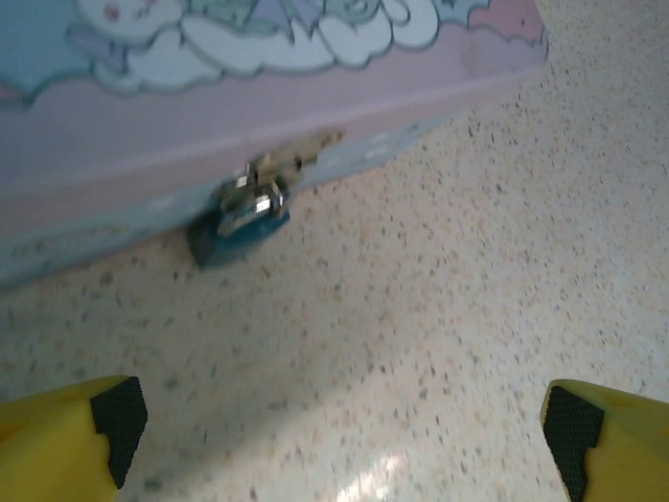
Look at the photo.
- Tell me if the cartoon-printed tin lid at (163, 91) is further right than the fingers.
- Nope
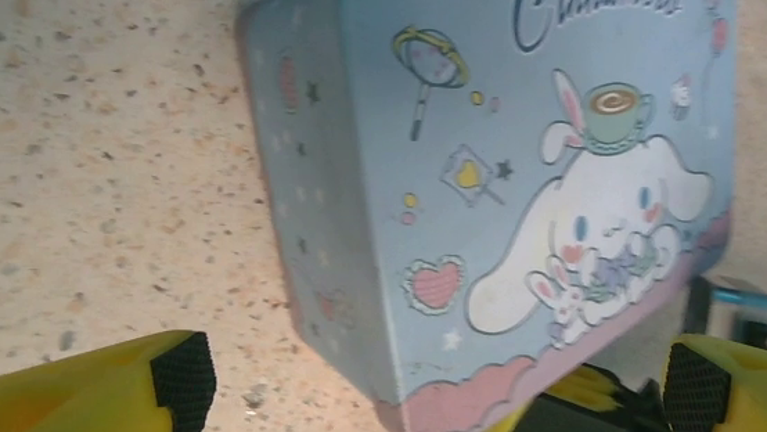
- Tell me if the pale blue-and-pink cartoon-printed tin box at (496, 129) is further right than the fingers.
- Yep
